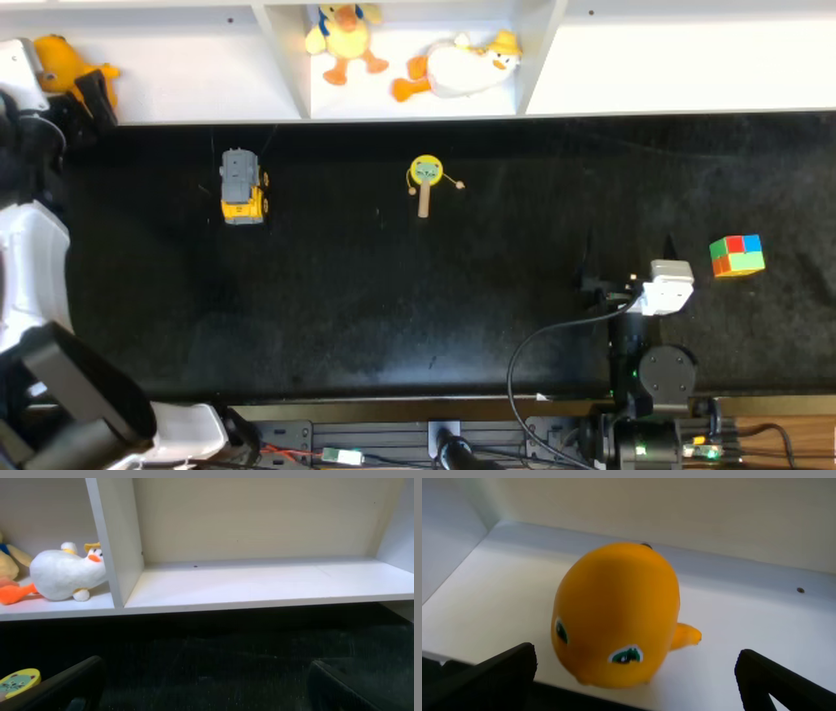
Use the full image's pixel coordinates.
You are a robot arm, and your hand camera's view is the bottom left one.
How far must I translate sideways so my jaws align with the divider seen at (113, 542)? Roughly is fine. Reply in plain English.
Measured sideways from the fingers, the position of the divider seen at (113, 542) is 13 centimetres to the left.
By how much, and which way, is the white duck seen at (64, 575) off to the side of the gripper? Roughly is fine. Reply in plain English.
To line the gripper up with the white duck seen at (64, 575), it needs to move 21 centimetres to the left.
